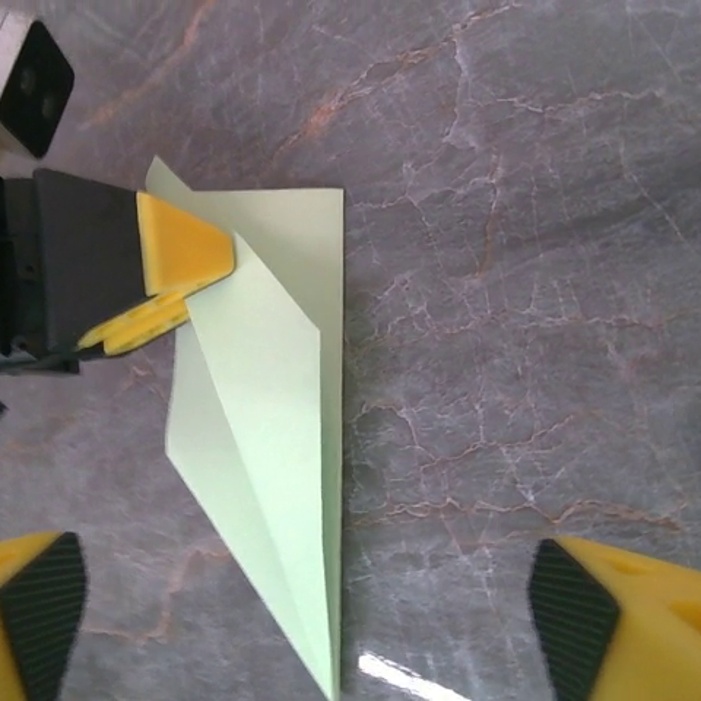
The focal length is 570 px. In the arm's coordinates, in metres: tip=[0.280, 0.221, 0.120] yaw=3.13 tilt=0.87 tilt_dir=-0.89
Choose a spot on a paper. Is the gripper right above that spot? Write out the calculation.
Paper: pixel (257, 390)
Spot straight below the gripper: (515, 507)
Error right in the image ~ -0.083 m
Error up in the image ~ 0.040 m
Image right, in the arm's axes = (cos(yaw), sin(yaw)) = (cos(3.13), sin(3.13)) = (-1.000, 0.012)
Image up, in the arm's axes = (-sin(yaw), cos(yaw)) = (-0.012, -1.000)
Move = error right * image right + error up * image up = -0.083 * (-1.000, 0.012) + 0.040 * (-0.012, -1.000) = (0.083, -0.041) m
Goal = tip + move = (0.280, 0.221) + (0.083, -0.041) = (0.363, 0.180) m
Distance to move = sqrt(0.083**2 + (-0.041)**2) = 0.093 m
Lined up (within 0.02 m)? 0.093 >= 0.02, so no
